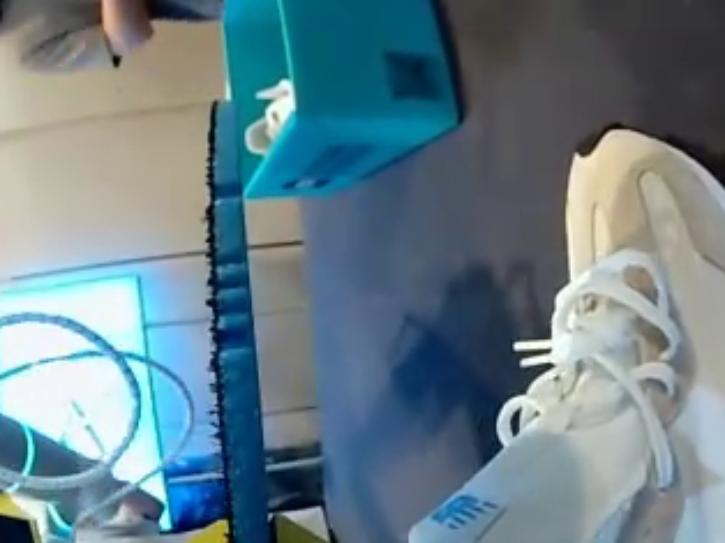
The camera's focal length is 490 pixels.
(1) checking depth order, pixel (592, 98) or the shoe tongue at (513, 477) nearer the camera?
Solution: shoe tongue at (513, 477)
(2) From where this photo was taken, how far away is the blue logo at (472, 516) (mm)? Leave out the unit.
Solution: 135
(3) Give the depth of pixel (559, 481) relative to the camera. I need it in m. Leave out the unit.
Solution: 0.132
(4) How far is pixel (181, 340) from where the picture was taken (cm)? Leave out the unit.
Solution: 185.0
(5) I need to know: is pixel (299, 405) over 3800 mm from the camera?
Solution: no
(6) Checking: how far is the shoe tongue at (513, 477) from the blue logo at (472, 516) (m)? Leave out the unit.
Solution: 0.020
